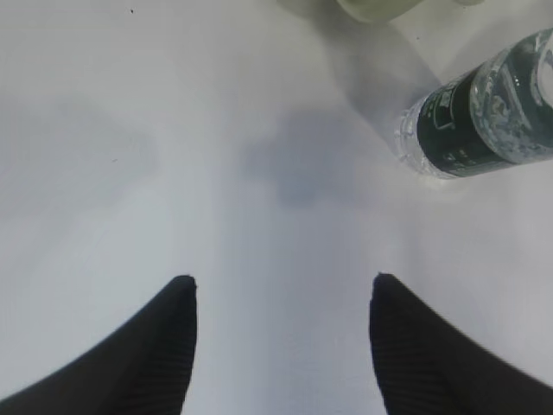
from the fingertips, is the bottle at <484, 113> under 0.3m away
Yep
